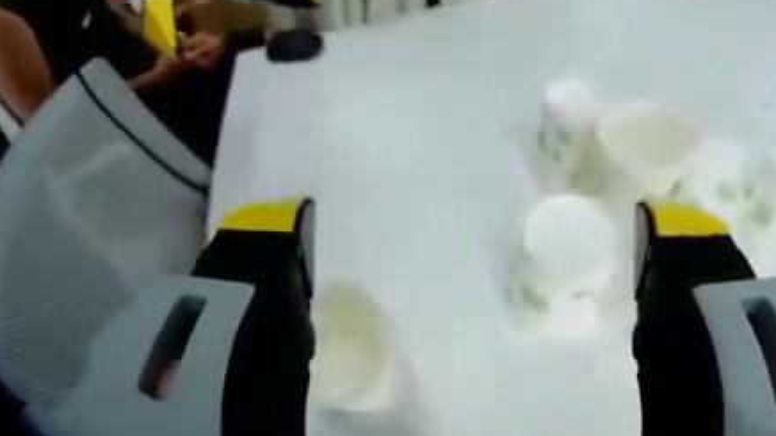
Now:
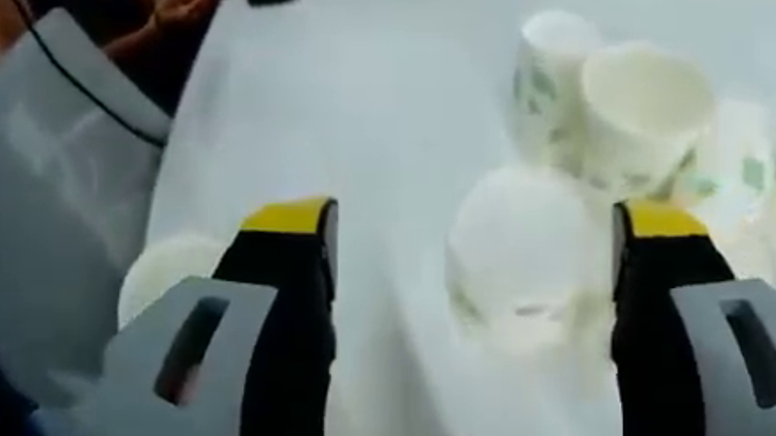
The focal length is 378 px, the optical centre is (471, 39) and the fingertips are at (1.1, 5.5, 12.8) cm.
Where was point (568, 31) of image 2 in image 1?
[582, 94]
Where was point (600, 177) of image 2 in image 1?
[613, 207]
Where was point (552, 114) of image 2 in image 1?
[570, 160]
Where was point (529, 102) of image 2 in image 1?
[553, 152]
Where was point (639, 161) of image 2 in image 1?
[646, 193]
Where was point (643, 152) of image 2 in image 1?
[649, 187]
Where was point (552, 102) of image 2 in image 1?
[570, 150]
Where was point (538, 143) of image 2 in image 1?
[558, 184]
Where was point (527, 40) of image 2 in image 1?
[549, 103]
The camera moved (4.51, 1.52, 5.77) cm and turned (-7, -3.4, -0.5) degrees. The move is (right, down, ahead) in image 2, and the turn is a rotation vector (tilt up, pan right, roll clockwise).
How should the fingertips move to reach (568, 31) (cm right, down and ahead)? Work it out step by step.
Match in image 1: (582, 94)
Lens distortion: too large to triangulate
Depth ≈ 22.0 cm
Right of the camera ≈ 5.8 cm
Down from the camera ≈ -0.5 cm
Offset = (right, down, depth) - fingertips = (5.8, -0.5, 22.0) - (1.1, 5.5, 12.8) = (4.7, -6.0, 9.2) cm
If I closed now, would that point be between the fingertips? no
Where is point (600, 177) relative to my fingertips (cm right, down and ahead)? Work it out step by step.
Match in image 1: (613, 207)
Lens distortion: too large to triangulate
Depth ≈ 18.9 cm
Right of the camera ≈ 7.1 cm
Down from the camera ≈ 7.6 cm
Offset = (right, down, depth) - fingertips = (7.1, 7.6, 18.9) - (1.1, 5.5, 12.8) = (6.0, 2.1, 6.1) cm
If I closed now, would that point be between the fingertips? no
